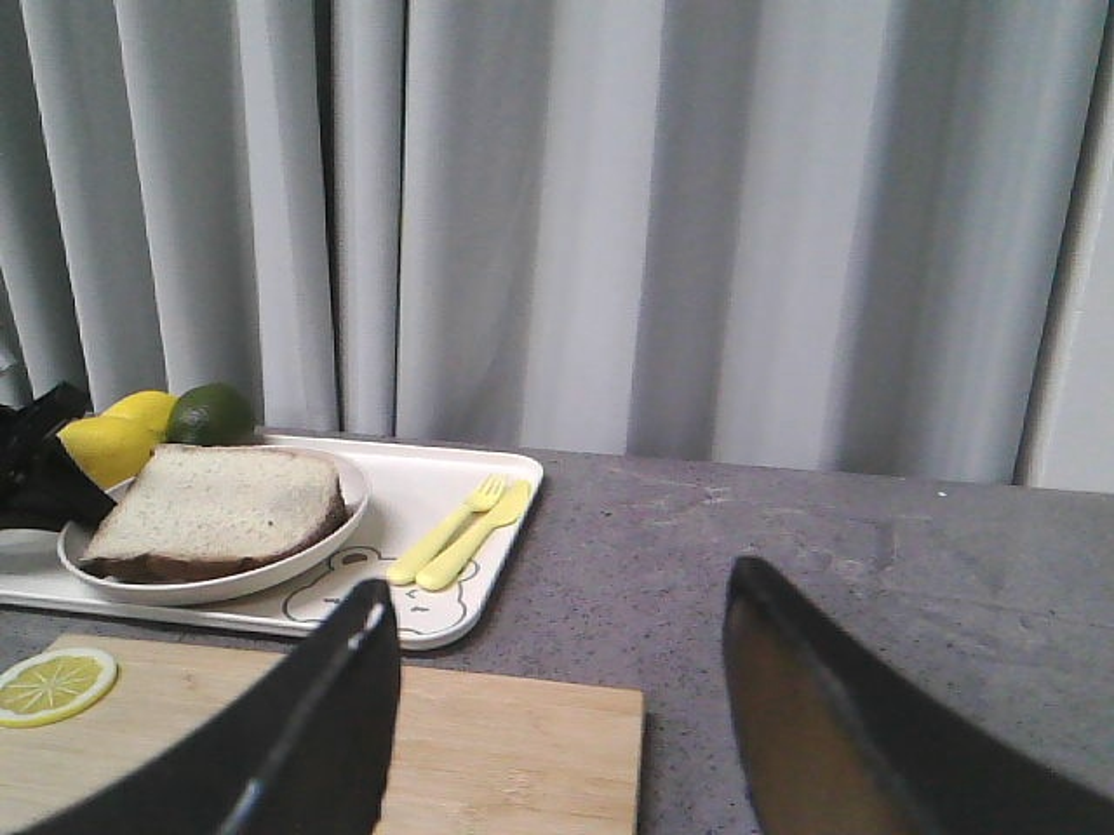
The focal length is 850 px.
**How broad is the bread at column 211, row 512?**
Approximately 5.7 in.

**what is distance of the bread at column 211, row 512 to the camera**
Looks like 21.8 in.

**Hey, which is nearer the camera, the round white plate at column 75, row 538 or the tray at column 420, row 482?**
The nearer one is the round white plate.

